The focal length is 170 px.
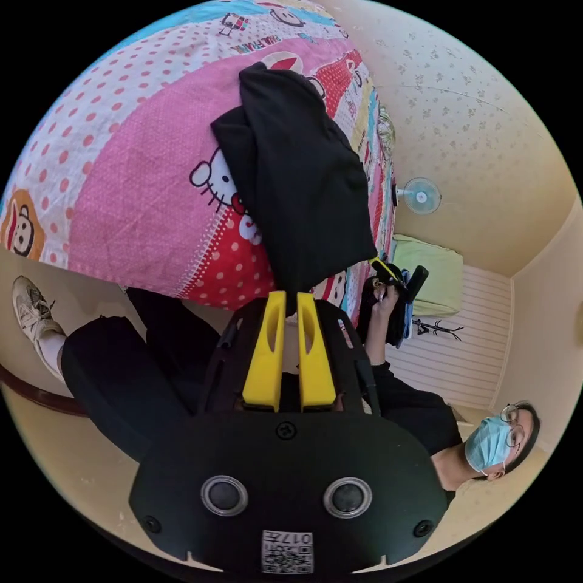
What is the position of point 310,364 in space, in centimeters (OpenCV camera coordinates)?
(0.7, 3.0, 7.5)

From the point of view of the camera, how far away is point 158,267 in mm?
110

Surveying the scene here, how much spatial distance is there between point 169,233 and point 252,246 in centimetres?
8.0

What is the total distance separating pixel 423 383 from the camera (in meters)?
1.99

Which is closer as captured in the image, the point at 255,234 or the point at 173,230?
the point at 173,230

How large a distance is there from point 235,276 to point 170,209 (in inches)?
3.44

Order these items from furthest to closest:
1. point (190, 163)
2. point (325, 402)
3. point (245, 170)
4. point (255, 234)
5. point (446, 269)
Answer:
point (446, 269) → point (255, 234) → point (245, 170) → point (190, 163) → point (325, 402)

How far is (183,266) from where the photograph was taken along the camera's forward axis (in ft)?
0.41

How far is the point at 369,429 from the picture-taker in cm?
4.5

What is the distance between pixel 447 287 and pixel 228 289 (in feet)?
9.07

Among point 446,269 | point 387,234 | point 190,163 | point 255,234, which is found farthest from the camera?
point 446,269

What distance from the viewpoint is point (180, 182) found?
0.09 metres

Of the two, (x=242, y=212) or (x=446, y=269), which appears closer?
(x=242, y=212)

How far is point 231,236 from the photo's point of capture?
0.468 ft

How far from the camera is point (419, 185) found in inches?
42.05

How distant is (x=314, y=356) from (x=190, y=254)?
4.83 inches

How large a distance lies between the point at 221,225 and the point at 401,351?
108.41 inches

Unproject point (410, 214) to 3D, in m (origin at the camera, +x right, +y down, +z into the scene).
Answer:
(1.429, -1.041, 1.668)

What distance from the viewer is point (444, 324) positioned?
1.96 meters

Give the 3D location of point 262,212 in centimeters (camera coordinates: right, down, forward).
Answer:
(-2.9, -7.8, 14.1)

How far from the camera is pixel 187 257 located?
123mm

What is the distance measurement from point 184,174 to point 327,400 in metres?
0.17

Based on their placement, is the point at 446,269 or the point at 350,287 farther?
the point at 446,269
